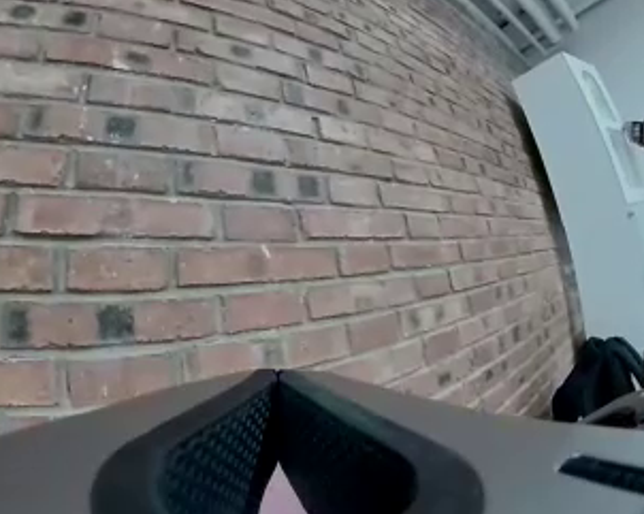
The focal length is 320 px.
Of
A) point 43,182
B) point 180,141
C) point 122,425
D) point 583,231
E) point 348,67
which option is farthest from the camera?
point 583,231

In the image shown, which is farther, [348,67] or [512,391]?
[512,391]

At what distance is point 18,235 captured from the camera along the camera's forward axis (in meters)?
0.25

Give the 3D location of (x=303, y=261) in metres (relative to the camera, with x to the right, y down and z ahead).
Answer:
(-0.025, 0.006, 0.457)

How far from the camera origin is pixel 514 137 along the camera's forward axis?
1180 mm

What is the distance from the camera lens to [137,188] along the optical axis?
33.4cm

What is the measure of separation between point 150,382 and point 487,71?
1.59m

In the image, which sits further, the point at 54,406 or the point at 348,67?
the point at 348,67

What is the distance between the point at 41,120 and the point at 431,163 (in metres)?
0.74

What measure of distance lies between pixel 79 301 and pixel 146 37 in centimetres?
37.9

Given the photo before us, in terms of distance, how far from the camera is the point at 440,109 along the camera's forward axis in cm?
82.0

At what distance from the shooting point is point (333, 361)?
1.502ft

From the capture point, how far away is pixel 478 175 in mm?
864

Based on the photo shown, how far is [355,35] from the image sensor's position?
66.2 cm

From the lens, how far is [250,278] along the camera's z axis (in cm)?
40.4

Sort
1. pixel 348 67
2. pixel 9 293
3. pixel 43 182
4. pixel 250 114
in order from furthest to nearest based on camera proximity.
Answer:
pixel 348 67, pixel 250 114, pixel 43 182, pixel 9 293

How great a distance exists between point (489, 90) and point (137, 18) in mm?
1288

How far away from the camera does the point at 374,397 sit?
95 mm

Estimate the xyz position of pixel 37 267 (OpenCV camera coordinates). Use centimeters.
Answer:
(-28.8, 2.0, 25.8)

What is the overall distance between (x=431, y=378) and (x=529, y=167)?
1.08 metres

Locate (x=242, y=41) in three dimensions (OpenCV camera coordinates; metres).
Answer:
(-0.131, -0.365, 0.460)

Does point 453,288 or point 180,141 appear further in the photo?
point 453,288

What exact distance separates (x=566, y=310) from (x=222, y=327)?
1340 mm
